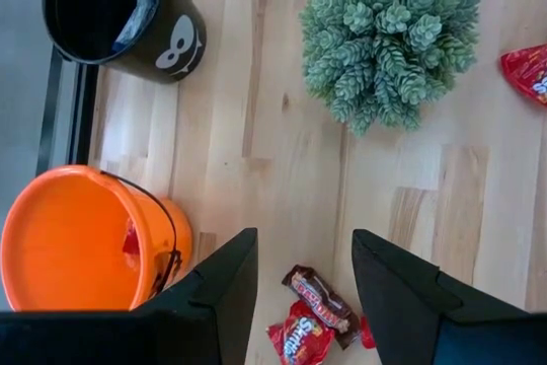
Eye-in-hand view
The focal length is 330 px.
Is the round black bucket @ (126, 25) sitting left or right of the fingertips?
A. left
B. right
A
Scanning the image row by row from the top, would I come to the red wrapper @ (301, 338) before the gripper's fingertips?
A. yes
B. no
B
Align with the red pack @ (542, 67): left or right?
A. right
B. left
A
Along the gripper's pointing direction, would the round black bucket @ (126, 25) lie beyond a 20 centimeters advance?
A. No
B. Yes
B
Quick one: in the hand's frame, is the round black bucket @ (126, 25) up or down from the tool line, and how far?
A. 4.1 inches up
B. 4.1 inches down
A
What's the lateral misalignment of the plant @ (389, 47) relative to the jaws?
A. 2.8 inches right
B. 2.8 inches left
A
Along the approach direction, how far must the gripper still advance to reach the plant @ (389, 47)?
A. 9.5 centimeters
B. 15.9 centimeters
B
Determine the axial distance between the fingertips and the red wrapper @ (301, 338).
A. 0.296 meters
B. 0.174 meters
B
